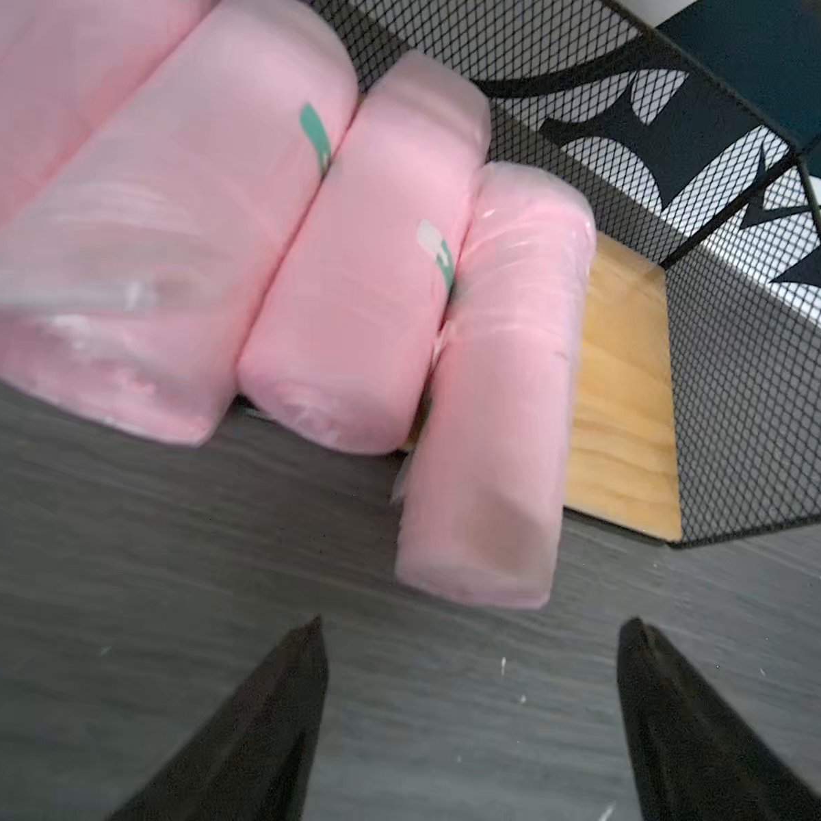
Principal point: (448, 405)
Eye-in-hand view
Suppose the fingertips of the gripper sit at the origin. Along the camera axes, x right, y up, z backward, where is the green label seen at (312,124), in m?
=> (-0.048, 0.130, -0.048)
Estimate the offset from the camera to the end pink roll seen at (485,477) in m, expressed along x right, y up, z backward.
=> (0.006, -0.021, -0.123)
